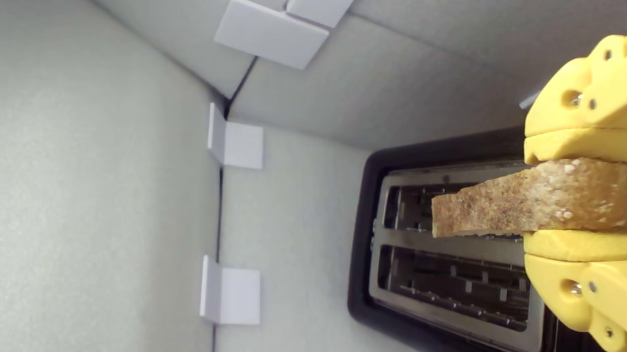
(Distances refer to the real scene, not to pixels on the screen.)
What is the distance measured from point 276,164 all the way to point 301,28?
0.221m

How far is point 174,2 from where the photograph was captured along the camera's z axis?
1.734ft

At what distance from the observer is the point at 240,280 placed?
585 mm

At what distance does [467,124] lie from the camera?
757 millimetres

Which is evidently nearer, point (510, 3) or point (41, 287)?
point (41, 287)

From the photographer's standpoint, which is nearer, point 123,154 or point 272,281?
point 123,154

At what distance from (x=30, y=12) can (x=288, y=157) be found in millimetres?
399

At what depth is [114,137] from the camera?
466mm

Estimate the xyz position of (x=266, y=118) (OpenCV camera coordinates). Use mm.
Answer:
(-78, -96, 727)

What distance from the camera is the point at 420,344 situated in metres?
0.474

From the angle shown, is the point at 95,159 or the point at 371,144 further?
the point at 371,144

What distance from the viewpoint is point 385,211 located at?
572 millimetres

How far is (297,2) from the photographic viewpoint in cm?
52.9

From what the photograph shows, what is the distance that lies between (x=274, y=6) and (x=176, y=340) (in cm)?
39.8

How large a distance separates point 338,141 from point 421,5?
11.61 inches

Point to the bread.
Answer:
(538, 205)

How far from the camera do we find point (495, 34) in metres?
0.585

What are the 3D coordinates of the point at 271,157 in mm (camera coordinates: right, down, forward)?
(-68, -31, 705)
